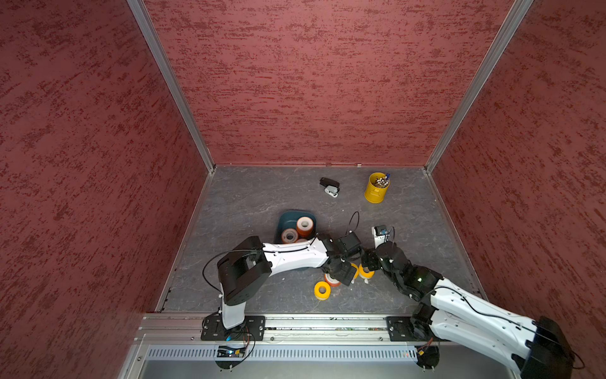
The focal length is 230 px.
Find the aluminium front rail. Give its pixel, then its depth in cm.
(162, 329), 76.8 cm
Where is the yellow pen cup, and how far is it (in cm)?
(378, 183), 94.4 cm
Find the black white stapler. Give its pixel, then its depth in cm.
(332, 189), 109.3 cm
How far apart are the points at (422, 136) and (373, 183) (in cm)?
37.3
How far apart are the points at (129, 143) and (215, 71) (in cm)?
40.6
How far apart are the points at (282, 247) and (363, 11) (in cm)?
76.2
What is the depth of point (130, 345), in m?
0.721
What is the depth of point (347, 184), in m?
1.151
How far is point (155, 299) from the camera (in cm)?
84.6
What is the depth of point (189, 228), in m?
1.048
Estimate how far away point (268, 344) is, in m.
0.735
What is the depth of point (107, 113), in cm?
63.1
